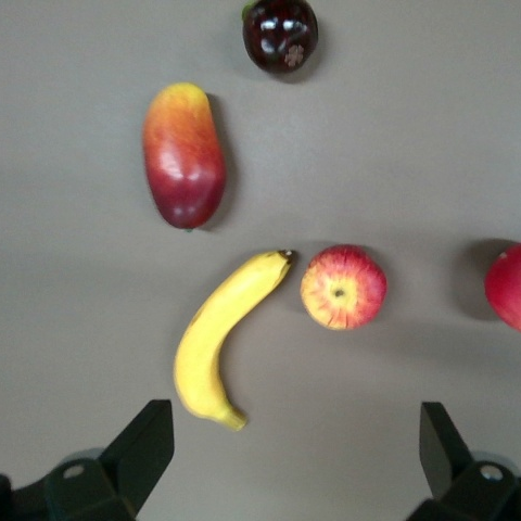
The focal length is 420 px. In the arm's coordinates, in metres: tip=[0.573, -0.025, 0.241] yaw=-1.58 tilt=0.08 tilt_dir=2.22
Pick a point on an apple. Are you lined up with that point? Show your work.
Apple: at (344, 282)
Spot straight below the gripper: (323, 311)
Gap right in the picture ≈ 0.017 m
Gap up in the picture ≈ 0.023 m
Picture right, in the arm's axes = (cos(yaw), sin(yaw)) = (cos(-1.58), sin(-1.58)) = (-0.009, -1.000)
Picture up, in the arm's axes = (-sin(yaw), cos(yaw)) = (1.000, -0.009)
Move = gap right · picture right + gap up · picture up = 0.017 · (-0.009, -1.000) + 0.023 · (1.000, -0.009) = (0.023, -0.017) m
New position = tip + move = (0.573, -0.025) + (0.023, -0.017) = (0.596, -0.042) m
Distance to move = √(0.023² + (-0.017)²) = 0.029 m
Lined up (within 0.02 m)? 0.029 ≥ 0.02, so no
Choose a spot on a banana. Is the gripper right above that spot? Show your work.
Banana: at (200, 385)
Spot straight below the gripper: (323, 311)
Gap right in the picture ≈ -0.121 m
Gap up in the picture ≈ -0.081 m
Picture right, in the arm's axes = (cos(yaw), sin(yaw)) = (cos(-1.58), sin(-1.58)) = (-0.009, -1.000)
Picture up, in the arm's axes = (-sin(yaw), cos(yaw)) = (1.000, -0.009)
Move = gap right · picture right + gap up · picture up = -0.121 · (-0.009, -1.000) + (-0.081) · (1.000, -0.009) = (-0.080, 0.122) m
New position = tip + move = (0.573, -0.025) + (-0.080, 0.122) = (0.493, 0.097) m
Distance to move = √((-0.080)² + 0.122²) = 0.146 m
Lined up (within 0.02 m)? 0.146 ≥ 0.02, so no
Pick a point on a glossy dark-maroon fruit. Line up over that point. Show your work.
Glossy dark-maroon fruit: at (281, 33)
Spot straight below the gripper: (323, 311)
Gap right in the picture ≈ -0.029 m
Gap up in the picture ≈ 0.218 m
Picture right, in the arm's axes = (cos(yaw), sin(yaw)) = (cos(-1.58), sin(-1.58)) = (-0.009, -1.000)
Picture up, in the arm's axes = (-sin(yaw), cos(yaw)) = (1.000, -0.009)
Move = gap right · picture right + gap up · picture up = -0.029 · (-0.009, -1.000) + 0.218 · (1.000, -0.009) = (0.218, 0.027) m
New position = tip + move = (0.573, -0.025) + (0.218, 0.027) = (0.791, 0.002) m
Distance to move = √(0.218² + 0.027²) = 0.220 m
Already lined up (within 0.02 m)? 0.220 ≥ 0.02, so no
